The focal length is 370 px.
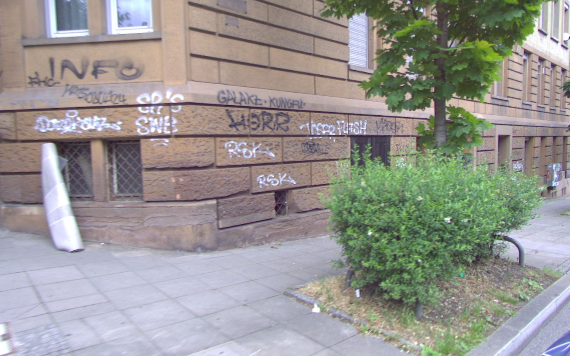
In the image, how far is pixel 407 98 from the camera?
4.16 meters

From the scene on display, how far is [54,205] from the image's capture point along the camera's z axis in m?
4.86

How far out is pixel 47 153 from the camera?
5005mm

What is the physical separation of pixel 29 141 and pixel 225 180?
115 inches

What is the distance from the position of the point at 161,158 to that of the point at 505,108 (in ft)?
44.6

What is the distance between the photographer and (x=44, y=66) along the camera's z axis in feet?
16.9

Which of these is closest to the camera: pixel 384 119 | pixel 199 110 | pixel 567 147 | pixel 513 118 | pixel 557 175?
pixel 199 110

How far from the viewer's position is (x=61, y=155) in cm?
533

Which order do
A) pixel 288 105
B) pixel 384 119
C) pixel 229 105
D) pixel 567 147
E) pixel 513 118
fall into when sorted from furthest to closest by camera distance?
pixel 567 147 → pixel 513 118 → pixel 384 119 → pixel 288 105 → pixel 229 105

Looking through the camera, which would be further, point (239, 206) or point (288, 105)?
point (288, 105)

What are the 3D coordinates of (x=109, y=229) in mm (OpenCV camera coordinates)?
(-2542, 718, 5196)

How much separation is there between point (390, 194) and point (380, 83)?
172 centimetres

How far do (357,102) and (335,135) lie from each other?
3.09 ft

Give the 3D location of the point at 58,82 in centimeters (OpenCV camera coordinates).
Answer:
(-332, -134, 516)

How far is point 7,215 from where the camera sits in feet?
17.0

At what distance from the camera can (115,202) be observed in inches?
203

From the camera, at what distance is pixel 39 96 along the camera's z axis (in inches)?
199

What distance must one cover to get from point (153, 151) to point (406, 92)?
3.40 m

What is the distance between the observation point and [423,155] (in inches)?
154

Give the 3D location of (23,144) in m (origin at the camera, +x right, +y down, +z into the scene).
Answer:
(-3.81, -0.46, 5.12)

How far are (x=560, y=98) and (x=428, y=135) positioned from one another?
20.0 meters

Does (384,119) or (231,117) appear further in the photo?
(384,119)

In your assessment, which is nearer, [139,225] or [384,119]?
[139,225]
